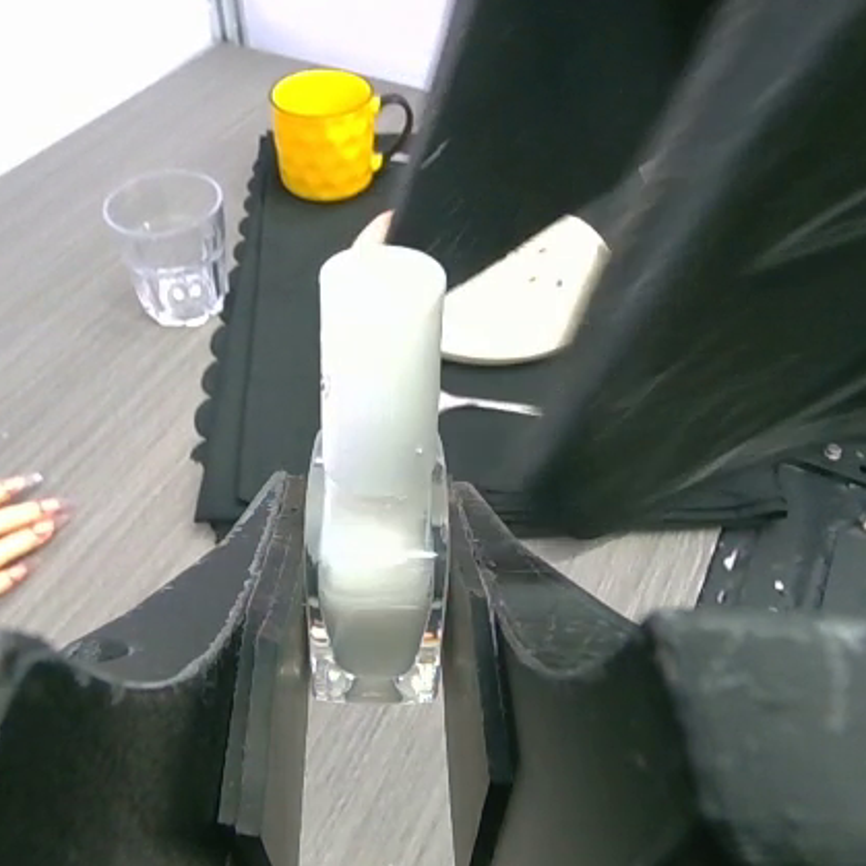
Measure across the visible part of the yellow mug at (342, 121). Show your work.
True size ≈ 11.1 cm
Edge pixels: (342, 71), (342, 199)
Size in the image = 199 - 71 = 128 px
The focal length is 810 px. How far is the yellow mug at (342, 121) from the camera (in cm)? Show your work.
Distance from the camera = focal length * true size / size in the image = 810 * 11.1 / 128 = 70.2 cm
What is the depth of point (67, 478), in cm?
51.0
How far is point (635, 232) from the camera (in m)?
0.081
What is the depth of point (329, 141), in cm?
67.3
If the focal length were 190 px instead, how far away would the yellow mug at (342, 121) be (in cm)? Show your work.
Distance from the camera = focal length * true size / size in the image = 190 * 11.1 / 128 = 16.5 cm
